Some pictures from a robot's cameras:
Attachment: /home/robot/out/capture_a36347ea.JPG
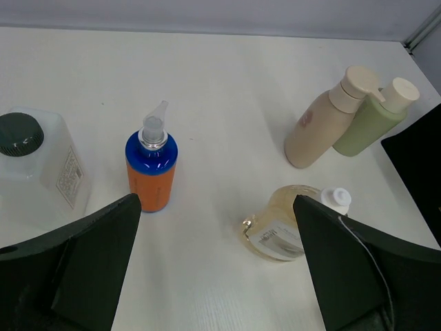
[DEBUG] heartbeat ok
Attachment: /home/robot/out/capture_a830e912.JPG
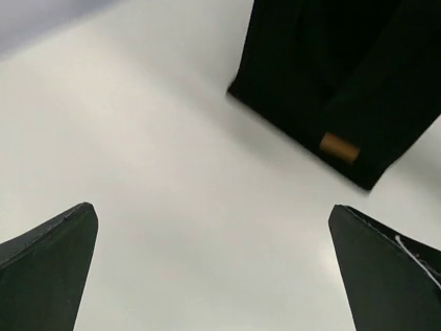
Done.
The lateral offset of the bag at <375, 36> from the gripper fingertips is 5.8 inches to the right.
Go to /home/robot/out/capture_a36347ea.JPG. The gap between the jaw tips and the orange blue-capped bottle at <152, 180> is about 6.2 inches.
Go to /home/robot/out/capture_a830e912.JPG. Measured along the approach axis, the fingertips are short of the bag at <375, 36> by 10.2 inches.
